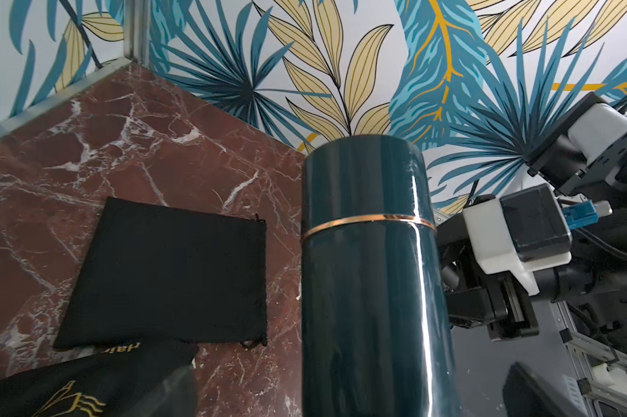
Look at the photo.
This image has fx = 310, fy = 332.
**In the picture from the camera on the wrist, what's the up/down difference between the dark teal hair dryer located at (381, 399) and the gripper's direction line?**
down: 0.014 m

